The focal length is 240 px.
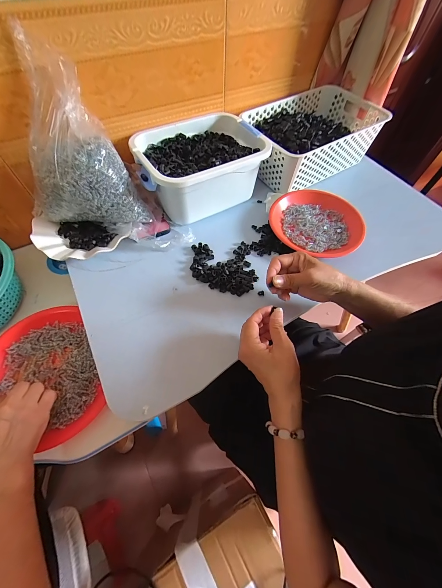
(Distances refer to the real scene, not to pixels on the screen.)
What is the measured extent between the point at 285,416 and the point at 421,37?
129.4 centimetres

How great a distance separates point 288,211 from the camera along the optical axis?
533mm

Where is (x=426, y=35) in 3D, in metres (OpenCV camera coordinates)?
(0.700, -0.884, 0.811)

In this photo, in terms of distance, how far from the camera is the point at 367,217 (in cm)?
57.7

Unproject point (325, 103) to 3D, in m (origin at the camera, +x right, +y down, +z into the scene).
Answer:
(0.269, -0.491, 0.612)

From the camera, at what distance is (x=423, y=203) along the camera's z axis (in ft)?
1.782

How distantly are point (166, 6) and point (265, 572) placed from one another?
0.966 meters

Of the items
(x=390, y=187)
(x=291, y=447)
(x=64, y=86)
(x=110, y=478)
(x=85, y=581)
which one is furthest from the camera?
(x=110, y=478)

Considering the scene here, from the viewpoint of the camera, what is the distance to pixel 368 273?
0.588m

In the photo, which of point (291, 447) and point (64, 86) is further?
point (64, 86)

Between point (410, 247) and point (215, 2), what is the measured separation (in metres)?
0.608

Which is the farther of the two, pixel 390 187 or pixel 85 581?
pixel 390 187

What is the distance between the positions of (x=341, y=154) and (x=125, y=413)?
0.657m

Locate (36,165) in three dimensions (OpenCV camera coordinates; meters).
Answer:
(-0.306, -0.213, 0.393)

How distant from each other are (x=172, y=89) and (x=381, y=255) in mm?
582

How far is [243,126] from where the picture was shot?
0.509 meters

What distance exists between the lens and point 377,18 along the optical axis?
0.458 metres

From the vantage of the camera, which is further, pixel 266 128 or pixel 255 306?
pixel 266 128

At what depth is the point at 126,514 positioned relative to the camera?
0.762 m

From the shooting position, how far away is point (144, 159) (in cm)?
43.6

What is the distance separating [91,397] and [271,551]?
43.0 centimetres

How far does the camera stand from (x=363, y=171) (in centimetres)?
60.0

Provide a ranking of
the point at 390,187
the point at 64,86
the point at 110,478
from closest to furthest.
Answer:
the point at 64,86 → the point at 390,187 → the point at 110,478
